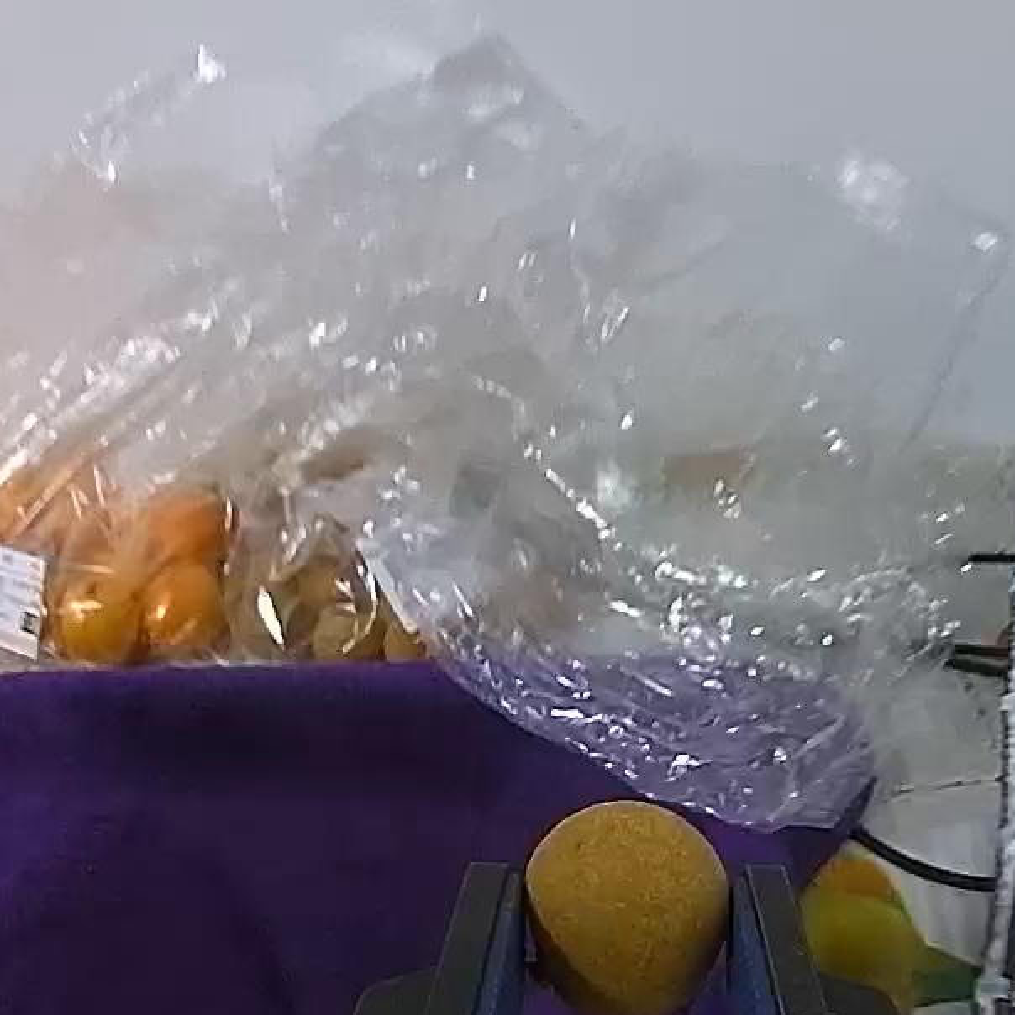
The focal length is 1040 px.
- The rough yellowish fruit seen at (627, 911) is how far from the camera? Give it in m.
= 0.114
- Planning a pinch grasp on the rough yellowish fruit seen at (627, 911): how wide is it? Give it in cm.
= 2.3
